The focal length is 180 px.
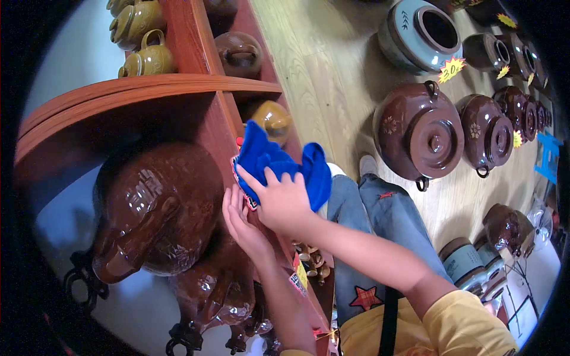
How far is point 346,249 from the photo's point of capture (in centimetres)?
23.7

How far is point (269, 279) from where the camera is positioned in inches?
10.89

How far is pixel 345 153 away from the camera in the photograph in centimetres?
81.1

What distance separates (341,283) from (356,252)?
28.8 centimetres

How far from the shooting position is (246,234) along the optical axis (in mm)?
278

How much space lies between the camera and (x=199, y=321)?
282 mm

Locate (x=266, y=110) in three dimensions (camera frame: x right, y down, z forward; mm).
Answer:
(-93, -277, 609)

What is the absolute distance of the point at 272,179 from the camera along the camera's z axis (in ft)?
1.066

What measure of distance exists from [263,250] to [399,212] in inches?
18.24

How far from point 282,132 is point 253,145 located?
32.8 centimetres

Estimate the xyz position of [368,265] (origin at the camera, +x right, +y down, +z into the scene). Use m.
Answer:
(0.108, 0.112, 0.229)

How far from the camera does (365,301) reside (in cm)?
36.7

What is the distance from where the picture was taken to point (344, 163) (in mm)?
837

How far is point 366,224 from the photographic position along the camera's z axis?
625 mm

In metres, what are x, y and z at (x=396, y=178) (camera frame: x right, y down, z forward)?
(0.533, -0.044, 0.836)
